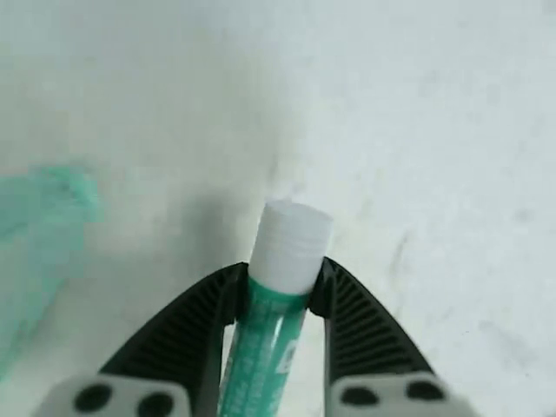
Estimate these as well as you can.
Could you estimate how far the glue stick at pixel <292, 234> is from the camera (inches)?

4.7

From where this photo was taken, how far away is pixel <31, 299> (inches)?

6.6

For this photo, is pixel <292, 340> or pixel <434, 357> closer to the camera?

pixel <292, 340>

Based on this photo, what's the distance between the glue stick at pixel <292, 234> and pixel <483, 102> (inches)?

3.4

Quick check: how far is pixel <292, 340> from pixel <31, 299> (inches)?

4.6

